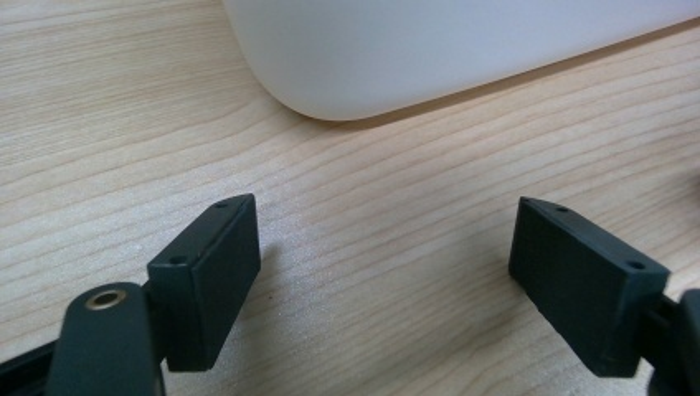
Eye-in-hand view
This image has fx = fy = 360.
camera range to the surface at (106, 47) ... 0.151 m.
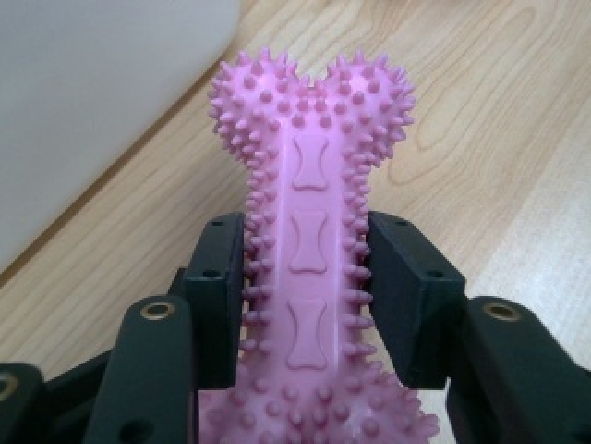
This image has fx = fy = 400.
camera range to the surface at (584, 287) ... 0.156 m.
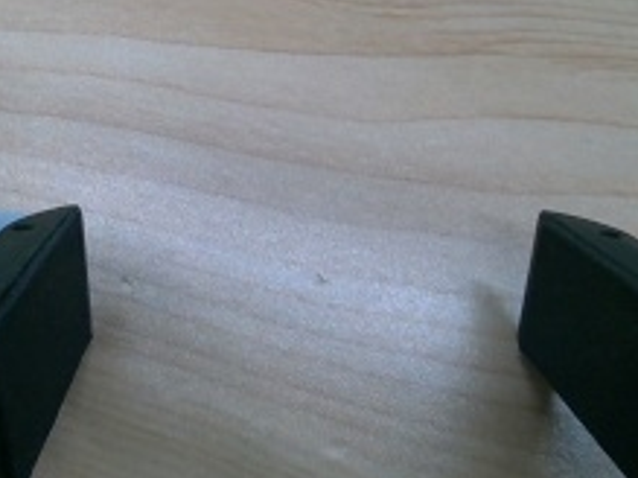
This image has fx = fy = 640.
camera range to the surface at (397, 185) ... 0.117 m.
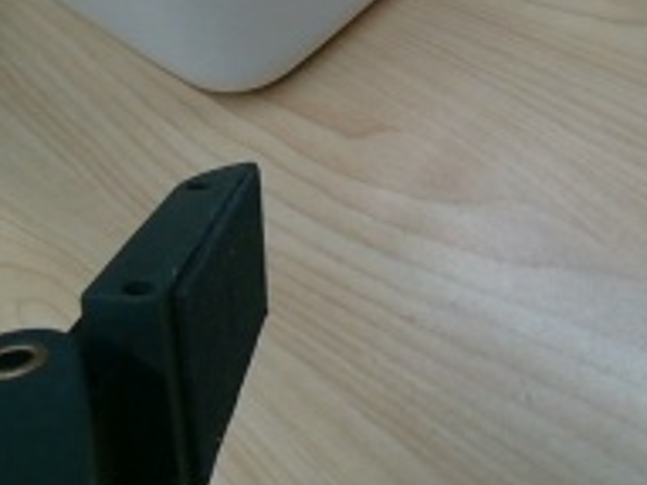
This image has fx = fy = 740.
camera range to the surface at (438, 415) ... 0.208 m.
